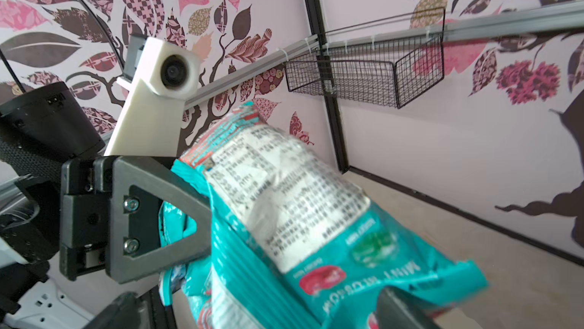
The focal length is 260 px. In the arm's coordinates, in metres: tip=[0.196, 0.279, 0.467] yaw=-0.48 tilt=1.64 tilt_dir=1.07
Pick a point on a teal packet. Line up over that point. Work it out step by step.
Teal packet: pixel (309, 249)
Where the gripper would land: (254, 302)
Error right in the image ≈ 0.025 m
Error up in the image ≈ 0.005 m
Image right, in the arm's axes = (cos(yaw), sin(yaw)) = (cos(-0.48), sin(-0.48)) = (0.887, -0.462)
Image up, in the arm's axes = (-sin(yaw), cos(yaw)) = (0.462, 0.887)
Move = error right * image right + error up * image up = 0.025 * (0.887, -0.462) + 0.005 * (0.462, 0.887) = (0.024, -0.007) m
Target = tip + move = (0.196, 0.279) + (0.024, -0.007) = (0.220, 0.272) m
Length of the move = sqrt(0.024^2 + (-0.007)^2) = 0.025 m
Already lined up (within 0.02 m)? 0.025 >= 0.02, so no
